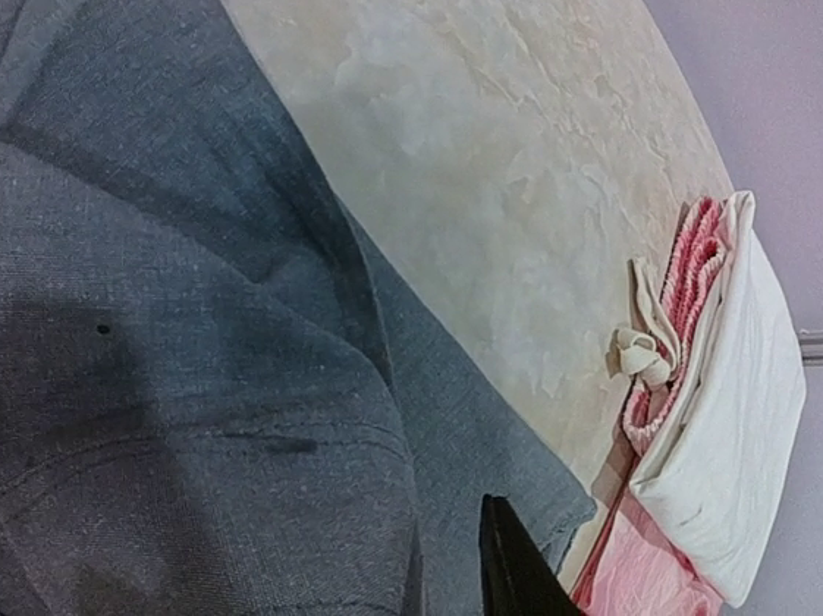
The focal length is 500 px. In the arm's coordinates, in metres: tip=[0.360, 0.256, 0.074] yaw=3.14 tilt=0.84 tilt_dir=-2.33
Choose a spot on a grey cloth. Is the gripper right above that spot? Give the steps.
Grey cloth: pixel (217, 417)
Where the gripper would land: (324, 467)
Gap right in the image: about -0.031 m
Gap up in the image: about 0.017 m
Image right, in the arm's axes = (cos(yaw), sin(yaw)) = (cos(3.14), sin(3.14)) = (-1.000, 0.002)
Image up, in the arm's axes = (-sin(yaw), cos(yaw)) = (-0.002, -1.000)
Move = gap right * image right + gap up * image up = -0.031 * (-1.000, 0.002) + 0.017 * (-0.002, -1.000) = (0.031, -0.017) m
Goal = tip + move = (0.360, 0.256) + (0.031, -0.017) = (0.391, 0.239) m
Distance to move = sqrt(0.031^2 + (-0.017)^2) = 0.035 m
Lined up (within 0.02 m)? 0.035 >= 0.02, so no
